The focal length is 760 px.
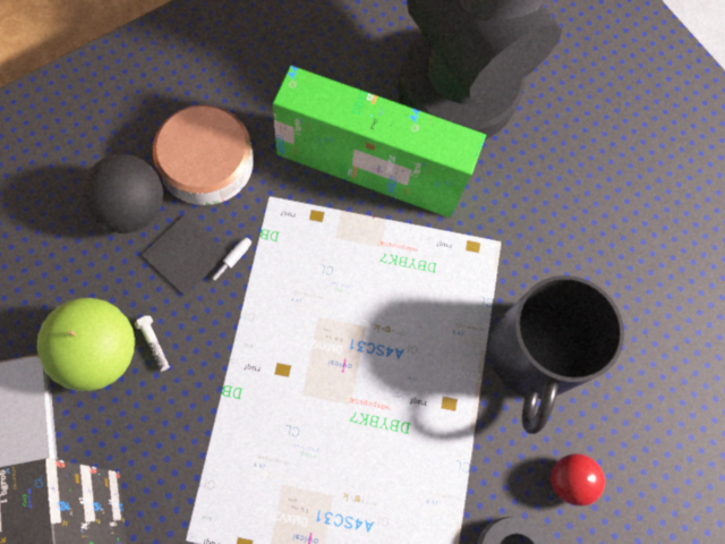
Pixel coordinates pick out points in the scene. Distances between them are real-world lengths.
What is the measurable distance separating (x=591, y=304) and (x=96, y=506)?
0.398m

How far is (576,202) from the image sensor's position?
0.699 meters

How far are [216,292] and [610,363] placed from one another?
0.321 m

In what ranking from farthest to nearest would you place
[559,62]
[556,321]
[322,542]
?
[559,62] > [556,321] > [322,542]

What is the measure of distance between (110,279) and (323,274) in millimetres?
184

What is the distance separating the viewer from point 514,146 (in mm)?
712

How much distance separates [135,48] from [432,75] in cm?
28.4

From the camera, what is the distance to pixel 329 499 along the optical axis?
0.607 meters

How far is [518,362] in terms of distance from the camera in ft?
1.917

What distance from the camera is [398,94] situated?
28.37 inches

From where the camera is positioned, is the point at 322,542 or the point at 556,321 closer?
the point at 322,542

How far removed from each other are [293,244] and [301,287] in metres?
0.040

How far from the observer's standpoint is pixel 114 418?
2.013 feet

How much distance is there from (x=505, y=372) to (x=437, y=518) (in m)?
0.128

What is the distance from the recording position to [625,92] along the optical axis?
737 millimetres

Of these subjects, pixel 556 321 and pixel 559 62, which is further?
pixel 559 62

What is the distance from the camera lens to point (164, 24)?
72.7cm

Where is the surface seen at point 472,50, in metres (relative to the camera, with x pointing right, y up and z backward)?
(0.084, 0.169, -0.584)

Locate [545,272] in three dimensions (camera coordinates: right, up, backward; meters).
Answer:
(0.160, -0.001, -0.677)

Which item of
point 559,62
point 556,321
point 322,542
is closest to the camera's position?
point 322,542

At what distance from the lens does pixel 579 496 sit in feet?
1.929

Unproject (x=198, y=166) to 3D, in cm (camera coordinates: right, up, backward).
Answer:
(-14.0, 9.1, -64.8)
